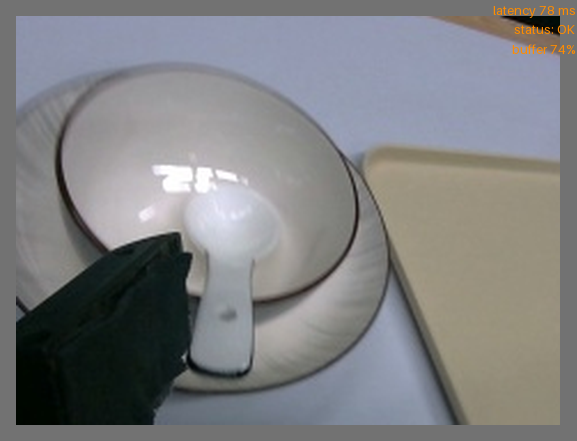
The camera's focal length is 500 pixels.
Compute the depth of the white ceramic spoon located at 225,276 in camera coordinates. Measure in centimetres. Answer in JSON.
{"estimate_cm": 17.3}

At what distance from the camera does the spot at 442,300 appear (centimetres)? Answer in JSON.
{"estimate_cm": 29.1}

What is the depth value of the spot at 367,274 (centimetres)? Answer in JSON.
{"estimate_cm": 25.5}

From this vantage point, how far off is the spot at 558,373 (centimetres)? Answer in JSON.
{"estimate_cm": 28.8}

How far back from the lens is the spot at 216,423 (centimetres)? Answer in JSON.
{"estimate_cm": 20.9}

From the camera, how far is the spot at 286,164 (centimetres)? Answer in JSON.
{"estimate_cm": 24.2}

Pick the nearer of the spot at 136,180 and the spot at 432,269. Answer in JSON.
{"estimate": "spot at 136,180"}

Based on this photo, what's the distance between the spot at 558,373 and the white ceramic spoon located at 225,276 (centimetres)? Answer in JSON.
{"estimate_cm": 23.5}

